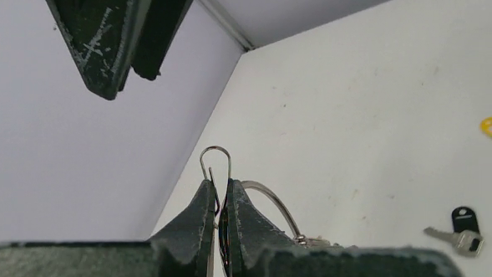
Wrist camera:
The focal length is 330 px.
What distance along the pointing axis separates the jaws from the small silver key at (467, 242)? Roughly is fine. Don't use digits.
five centimetres
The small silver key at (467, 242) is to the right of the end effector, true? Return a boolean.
true
